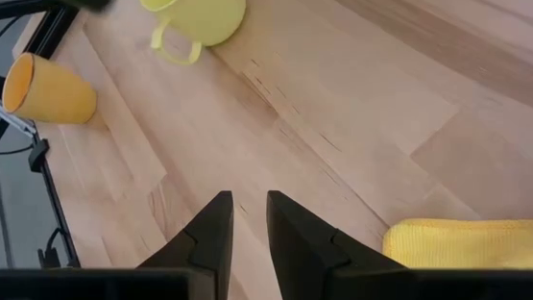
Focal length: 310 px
To slide the yellow cloth at pixel (428, 243) to the nearest side edge of the photo, which way should it move, right or left?
A) right
B) left
A
Suppose the picture is rotated 180 degrees. Which side of the gripper would the looped handle at pixel (157, 35) then be on, left or right?
A) left
B) right
B
